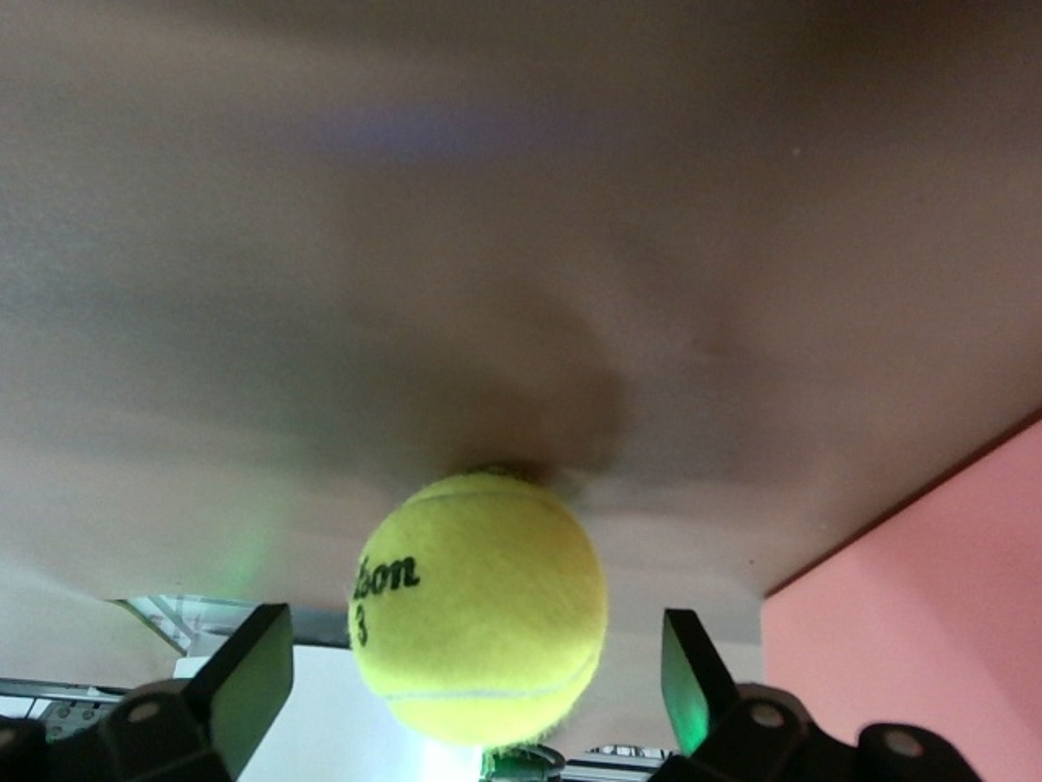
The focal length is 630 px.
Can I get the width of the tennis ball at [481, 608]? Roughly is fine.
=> ~6 cm
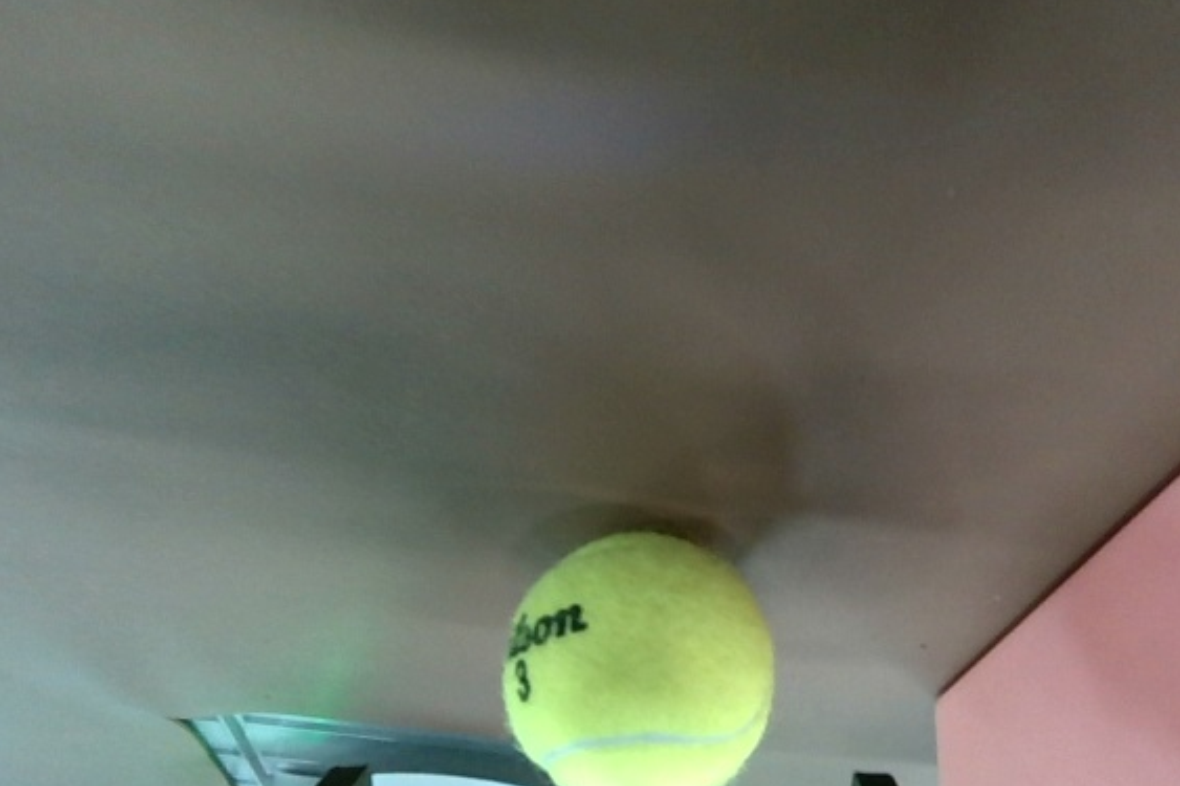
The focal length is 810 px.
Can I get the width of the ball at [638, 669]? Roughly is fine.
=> ~6 cm
